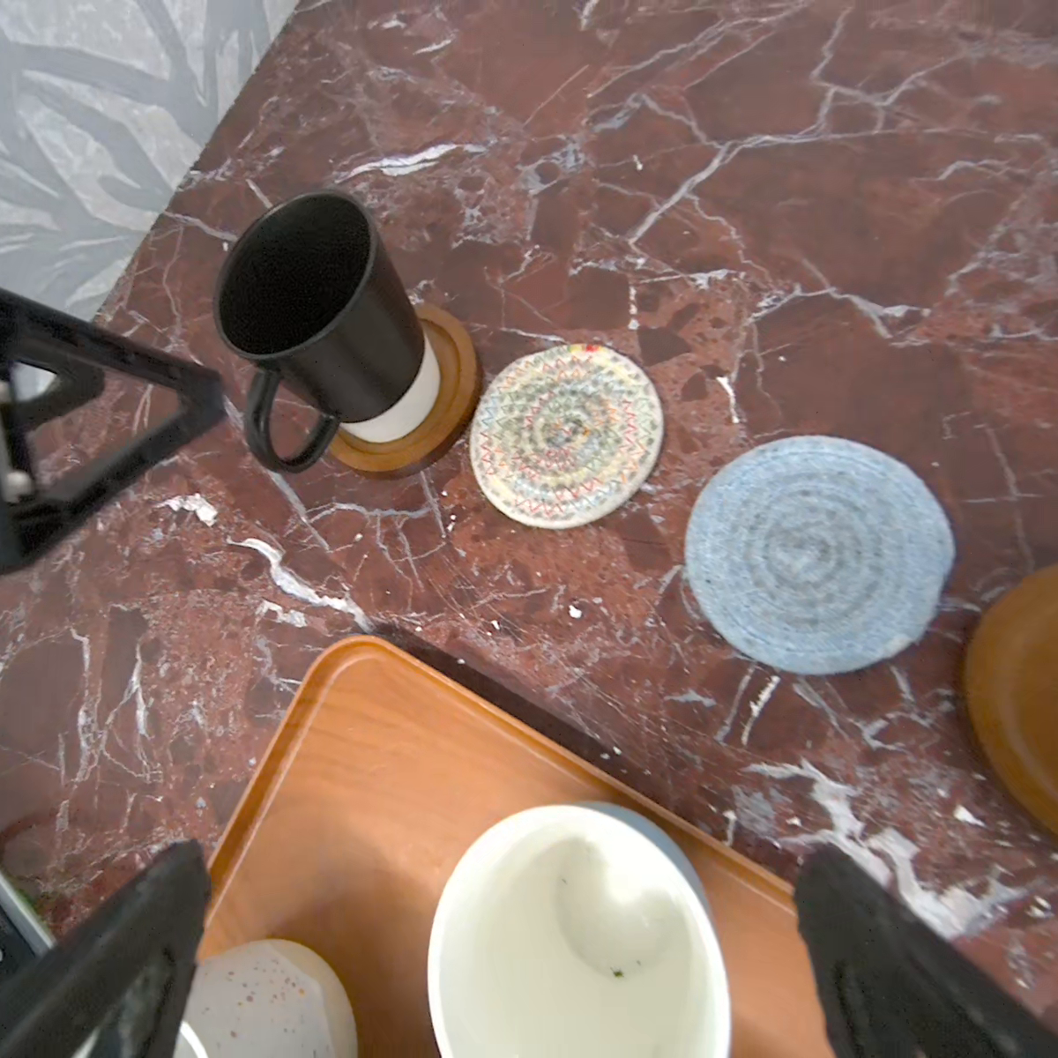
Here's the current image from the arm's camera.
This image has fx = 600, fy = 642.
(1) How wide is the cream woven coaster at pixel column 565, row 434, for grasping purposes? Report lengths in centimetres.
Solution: I'd estimate 10.8 cm.
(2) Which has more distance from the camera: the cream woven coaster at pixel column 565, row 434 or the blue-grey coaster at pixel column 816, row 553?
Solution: The cream woven coaster is the farther one.
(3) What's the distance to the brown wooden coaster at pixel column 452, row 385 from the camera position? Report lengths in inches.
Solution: 14.1 in from the camera.
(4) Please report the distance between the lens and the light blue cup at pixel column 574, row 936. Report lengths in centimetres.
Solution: I'd say 25.5 cm.
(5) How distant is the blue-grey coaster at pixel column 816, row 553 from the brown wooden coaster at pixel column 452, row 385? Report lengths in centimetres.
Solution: Roughly 21.2 cm.
